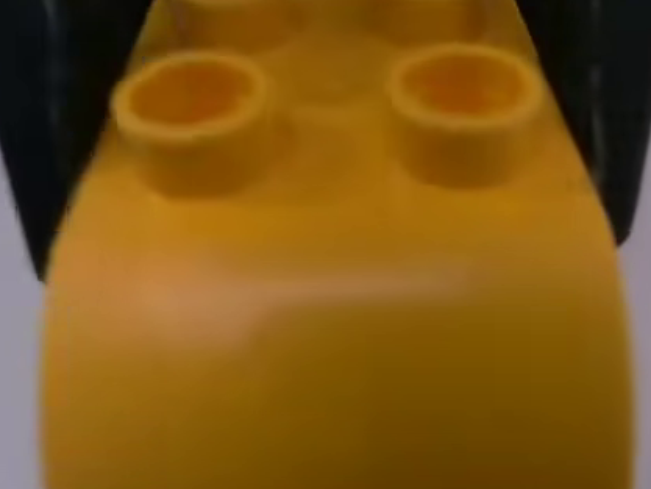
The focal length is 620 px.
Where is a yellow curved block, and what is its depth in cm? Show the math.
Pixel: (337, 436)
Edges: (46, 299), (625, 299)
Span in pixels = 625 - 46 = 579 px
Physical span ≈ 3.4 cm
Distance = focal length × physical span / span in pixels = 620 × 3.4 / 579 = 3.6 cm
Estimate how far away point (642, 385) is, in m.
0.116
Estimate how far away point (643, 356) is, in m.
0.119
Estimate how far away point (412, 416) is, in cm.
3.6
